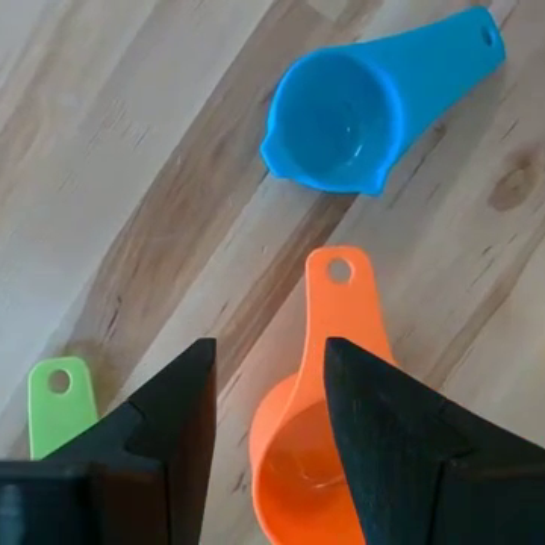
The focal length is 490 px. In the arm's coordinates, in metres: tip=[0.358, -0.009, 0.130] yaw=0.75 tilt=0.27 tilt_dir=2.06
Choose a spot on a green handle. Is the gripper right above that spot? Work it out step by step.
Green handle: pixel (62, 409)
Spot straight below the gripper: (233, 289)
Offset right in the image ≈ -0.080 m
Offset up in the image ≈ -0.052 m
Image right, in the arm's axes = (cos(yaw), sin(yaw)) = (cos(0.75), sin(0.75)) = (0.732, 0.682)
Image up, in the arm's axes = (-sin(yaw), cos(yaw)) = (-0.682, 0.732)
Move = offset right × image right + offset up × image up = -0.080 × (0.732, 0.682) + (-0.052) × (-0.682, 0.732) = (-0.023, -0.093) m
Goal = tip + move = (0.358, -0.009) + (-0.023, -0.093) = (0.335, -0.102) m
Length of the move = √((-0.023)² + (-0.093)²) = 0.096 m
Lined up (within 0.02 m)? 0.096 ≥ 0.02, so no
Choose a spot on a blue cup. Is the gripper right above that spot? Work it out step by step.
Blue cup: pixel (365, 93)
Spot straight below the gripper: (233, 289)
Offset right in the image ≈ 0.058 m
Offset up in the image ≈ 0.092 m
Image right, in the arm's axes = (cos(yaw), sin(yaw)) = (cos(0.75), sin(0.75)) = (0.732, 0.682)
Image up, in the arm's axes = (-sin(yaw), cos(yaw)) = (-0.682, 0.732)
Move = offset right × image right + offset up × image up = 0.058 × (0.732, 0.682) + 0.092 × (-0.682, 0.732) = (-0.020, 0.107) m
Goal = tip + move = (0.358, -0.009) + (-0.020, 0.107) = (0.338, 0.098) m
Length of the move = √((-0.020)² + 0.107²) = 0.109 m
Lined up (within 0.02 m)? 0.109 ≥ 0.02, so no
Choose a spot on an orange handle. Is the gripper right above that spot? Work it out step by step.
Orange handle: pixel (344, 317)
Spot straight below the gripper: (233, 289)
Offset right in the image ≈ 0.043 m
Offset up in the image ≈ -0.006 m
Image right, in the arm's axes = (cos(yaw), sin(yaw)) = (cos(0.75), sin(0.75)) = (0.732, 0.682)
Image up, in the arm's axes = (-sin(yaw), cos(yaw)) = (-0.682, 0.732)
Move = offset right × image right + offset up × image up = 0.043 × (0.732, 0.682) + (-0.006) × (-0.682, 0.732) = (0.036, 0.025) m
Goal = tip + move = (0.358, -0.009) + (0.036, 0.025) = (0.394, 0.016) m
Length of the move = √(0.036² + 0.025²) = 0.044 m
Lined up (within 0.02 m)? 0.044 ≥ 0.02, so no
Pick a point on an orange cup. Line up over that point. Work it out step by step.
Orange cup: pixel (300, 492)
Spot straight below the gripper: (233, 289)
Offset right in the image ≈ 0.029 m
Offset up in the image ≈ -0.092 m
Image right, in the arm's axes = (cos(yaw), sin(yaw)) = (cos(0.75), sin(0.75)) = (0.732, 0.682)
Image up, in the arm's axes = (-sin(yaw), cos(yaw)) = (-0.682, 0.732)
Move = offset right × image right + offset up × image up = 0.029 × (0.732, 0.682) + (-0.092) × (-0.682, 0.732) = (0.084, -0.048) m
Goal = tip + move = (0.358, -0.009) + (0.084, -0.048) = (0.442, -0.057) m
Length of the move = √(0.084² + (-0.048)²) = 0.097 m
Lined up before moving (within 0.02 m)? 0.097 ≥ 0.02, so no
